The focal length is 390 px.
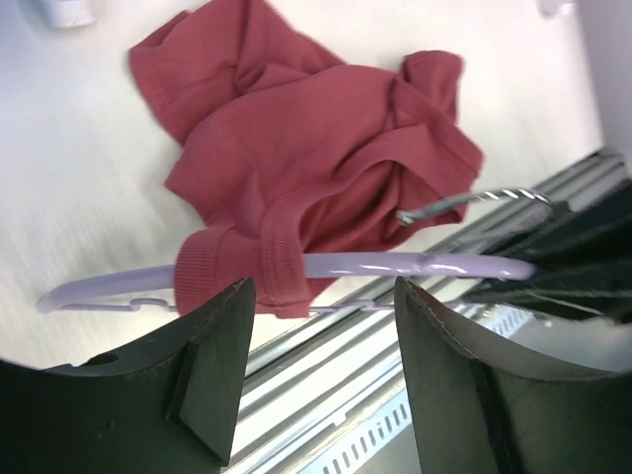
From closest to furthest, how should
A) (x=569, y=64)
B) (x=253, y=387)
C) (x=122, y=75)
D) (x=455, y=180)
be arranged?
(x=122, y=75)
(x=253, y=387)
(x=455, y=180)
(x=569, y=64)

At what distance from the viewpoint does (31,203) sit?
0.804 feet

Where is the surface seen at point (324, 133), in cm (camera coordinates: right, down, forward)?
(0.7, -8.6, 32.0)

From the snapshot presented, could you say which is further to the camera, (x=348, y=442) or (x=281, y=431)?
(x=348, y=442)

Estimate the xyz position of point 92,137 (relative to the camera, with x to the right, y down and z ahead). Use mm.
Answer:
(-151, -68, 262)

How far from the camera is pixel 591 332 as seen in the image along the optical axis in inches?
22.74

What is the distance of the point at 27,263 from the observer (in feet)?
0.799

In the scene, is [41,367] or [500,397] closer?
[500,397]

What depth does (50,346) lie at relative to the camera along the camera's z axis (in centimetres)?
24.9

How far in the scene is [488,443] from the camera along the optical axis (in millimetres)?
64

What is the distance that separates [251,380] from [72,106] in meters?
0.239

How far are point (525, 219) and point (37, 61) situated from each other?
1.751 ft

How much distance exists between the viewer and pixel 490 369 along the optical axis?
0.210ft

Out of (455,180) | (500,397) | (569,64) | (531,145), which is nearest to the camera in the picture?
(500,397)

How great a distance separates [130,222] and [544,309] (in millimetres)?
286

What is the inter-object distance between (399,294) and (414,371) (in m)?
0.030

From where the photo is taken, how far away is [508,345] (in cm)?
8.3

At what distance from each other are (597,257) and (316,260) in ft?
0.549

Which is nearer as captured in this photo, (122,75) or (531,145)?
(122,75)

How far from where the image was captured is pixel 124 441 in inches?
2.35

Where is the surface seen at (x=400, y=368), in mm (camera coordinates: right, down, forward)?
(86, 135, 395)

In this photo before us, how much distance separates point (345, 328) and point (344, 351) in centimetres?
2.1

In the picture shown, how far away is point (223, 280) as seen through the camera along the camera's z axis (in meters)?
0.178
